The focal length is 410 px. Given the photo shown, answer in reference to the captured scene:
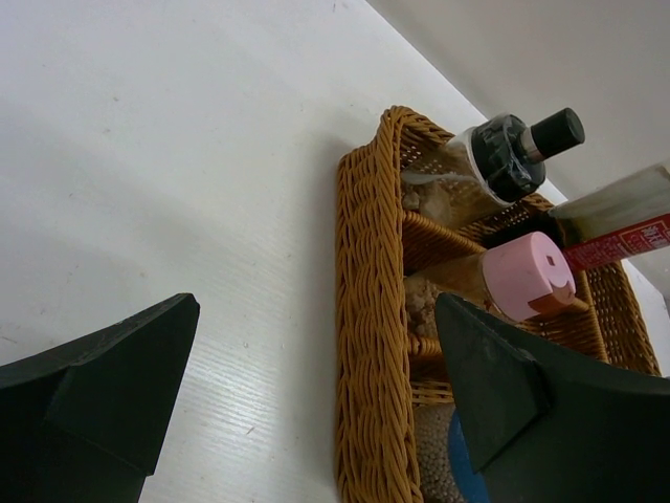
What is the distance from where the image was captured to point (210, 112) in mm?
279

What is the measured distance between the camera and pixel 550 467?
73mm

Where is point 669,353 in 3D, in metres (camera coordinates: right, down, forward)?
(0.566, 0.159, 0.668)

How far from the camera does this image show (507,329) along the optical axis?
103mm

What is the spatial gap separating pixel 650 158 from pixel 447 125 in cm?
34.4

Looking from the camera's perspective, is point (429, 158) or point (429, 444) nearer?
point (429, 444)

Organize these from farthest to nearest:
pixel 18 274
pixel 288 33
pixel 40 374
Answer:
pixel 288 33, pixel 18 274, pixel 40 374

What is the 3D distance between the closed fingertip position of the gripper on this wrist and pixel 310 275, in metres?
0.130

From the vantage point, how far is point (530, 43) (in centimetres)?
50.3

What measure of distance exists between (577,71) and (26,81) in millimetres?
585

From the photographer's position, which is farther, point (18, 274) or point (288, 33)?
point (288, 33)

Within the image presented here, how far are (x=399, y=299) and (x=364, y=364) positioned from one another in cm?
4.4

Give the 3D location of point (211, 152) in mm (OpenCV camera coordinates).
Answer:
(-76, -69, 268)

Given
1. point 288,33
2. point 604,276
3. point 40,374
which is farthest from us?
point 604,276

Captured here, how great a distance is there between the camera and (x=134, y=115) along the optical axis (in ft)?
0.800

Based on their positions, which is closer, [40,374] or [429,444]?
[40,374]

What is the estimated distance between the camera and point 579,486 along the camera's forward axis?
6.8 cm

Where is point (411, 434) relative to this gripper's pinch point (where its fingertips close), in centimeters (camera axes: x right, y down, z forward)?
(4.7, 7.1, 5.2)

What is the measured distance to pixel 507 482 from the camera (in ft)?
0.298

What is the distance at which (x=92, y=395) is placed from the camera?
86mm

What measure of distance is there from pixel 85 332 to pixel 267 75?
23.7cm

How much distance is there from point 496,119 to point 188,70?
215 millimetres

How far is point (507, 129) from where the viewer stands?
26.8 cm

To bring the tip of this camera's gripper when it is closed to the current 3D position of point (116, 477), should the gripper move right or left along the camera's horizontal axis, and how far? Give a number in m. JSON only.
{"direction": "left", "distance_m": 0.045}

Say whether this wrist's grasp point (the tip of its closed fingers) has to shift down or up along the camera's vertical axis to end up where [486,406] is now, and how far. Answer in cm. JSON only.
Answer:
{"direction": "down", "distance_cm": 2.1}

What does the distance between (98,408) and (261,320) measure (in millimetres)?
156

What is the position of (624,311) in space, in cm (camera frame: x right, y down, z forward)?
(34.3, 6.3, 46.6)
